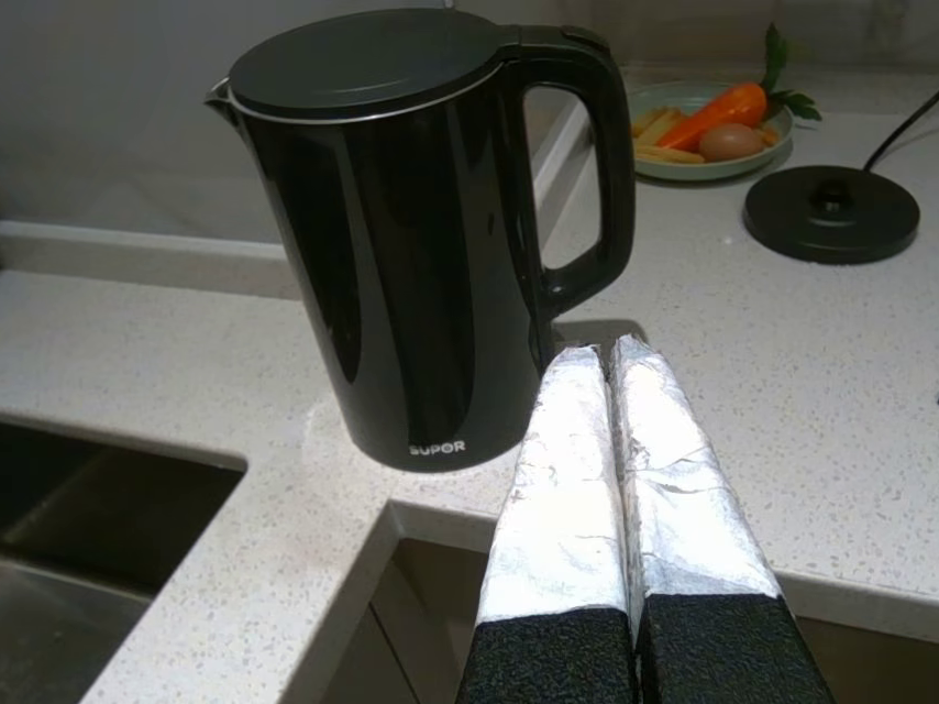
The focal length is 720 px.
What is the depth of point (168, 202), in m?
0.57
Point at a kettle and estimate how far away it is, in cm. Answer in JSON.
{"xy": [366, 100], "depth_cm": 29.6}
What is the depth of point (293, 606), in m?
0.38
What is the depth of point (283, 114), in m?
0.30
